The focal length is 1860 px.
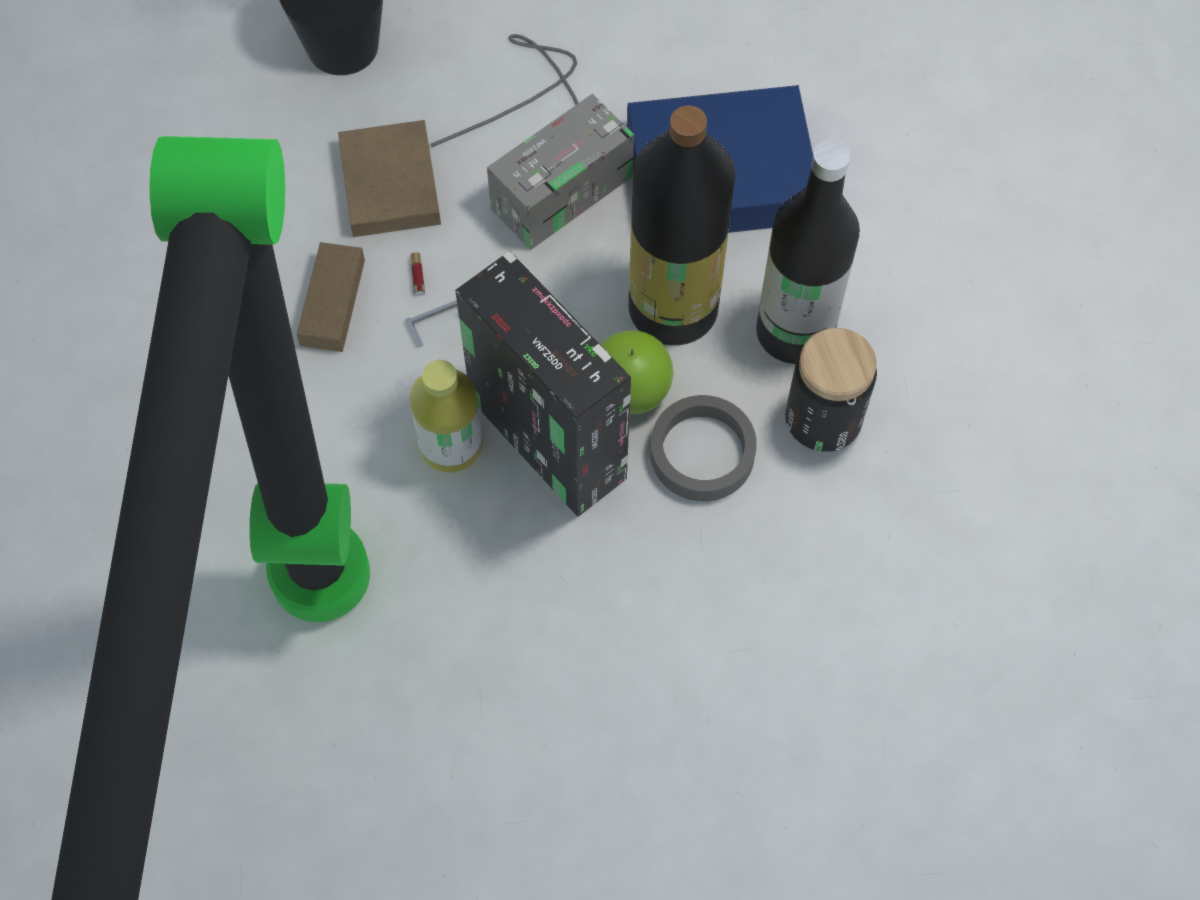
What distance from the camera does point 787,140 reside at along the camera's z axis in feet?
6.012

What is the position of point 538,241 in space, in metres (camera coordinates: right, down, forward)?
(-0.061, -0.205, 1.829)

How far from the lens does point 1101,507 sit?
1.720 m

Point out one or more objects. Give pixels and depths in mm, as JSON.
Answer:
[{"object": "box", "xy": [389, 178], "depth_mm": 1838}]

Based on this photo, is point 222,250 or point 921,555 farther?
point 921,555

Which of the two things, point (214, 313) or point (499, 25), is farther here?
point (499, 25)

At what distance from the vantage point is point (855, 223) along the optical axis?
1615 mm

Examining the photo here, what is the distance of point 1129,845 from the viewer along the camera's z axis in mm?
1589

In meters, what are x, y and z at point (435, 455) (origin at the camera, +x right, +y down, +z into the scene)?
(-0.151, 0.005, 1.702)

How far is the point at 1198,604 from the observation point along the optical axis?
168.0cm

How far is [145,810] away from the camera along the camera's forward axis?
3.790 ft

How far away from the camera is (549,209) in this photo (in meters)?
1.793

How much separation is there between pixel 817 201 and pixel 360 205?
495 mm

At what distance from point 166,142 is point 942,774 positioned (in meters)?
0.859

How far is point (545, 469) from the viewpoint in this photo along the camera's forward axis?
1.699 metres

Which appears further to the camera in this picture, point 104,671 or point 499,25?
point 499,25

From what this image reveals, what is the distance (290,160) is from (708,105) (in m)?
0.424

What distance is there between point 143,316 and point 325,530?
39.0 centimetres
